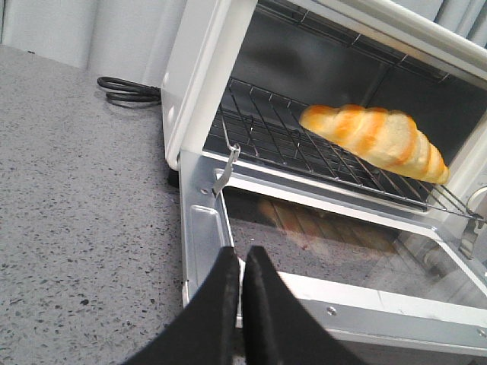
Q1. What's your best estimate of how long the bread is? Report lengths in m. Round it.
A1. 0.14 metres

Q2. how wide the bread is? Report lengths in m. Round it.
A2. 0.05 metres

